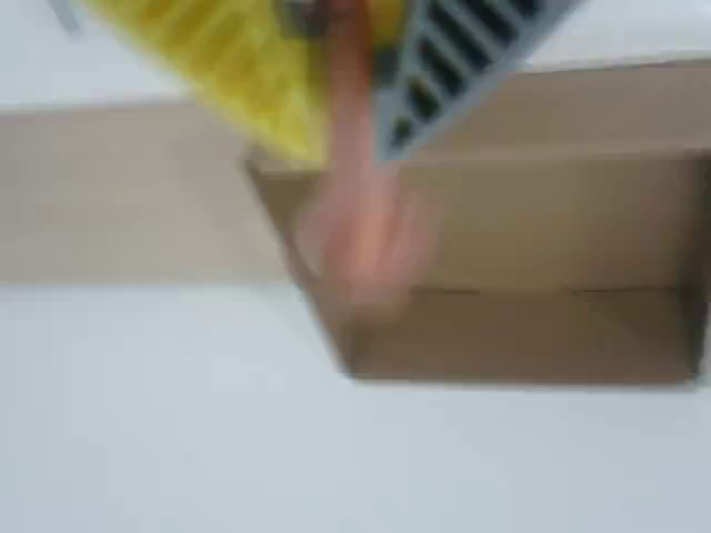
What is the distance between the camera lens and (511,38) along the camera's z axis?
0.06 m

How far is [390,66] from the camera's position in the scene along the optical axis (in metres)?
0.08

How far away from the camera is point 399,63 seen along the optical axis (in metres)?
0.07

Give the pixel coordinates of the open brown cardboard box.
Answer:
[522, 322]

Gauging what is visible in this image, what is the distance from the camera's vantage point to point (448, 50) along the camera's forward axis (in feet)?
0.23

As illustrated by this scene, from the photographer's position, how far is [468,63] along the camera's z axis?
0.07 metres

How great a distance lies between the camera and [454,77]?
0.07 metres

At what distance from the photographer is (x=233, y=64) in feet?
0.25

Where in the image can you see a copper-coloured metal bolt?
(361,189)
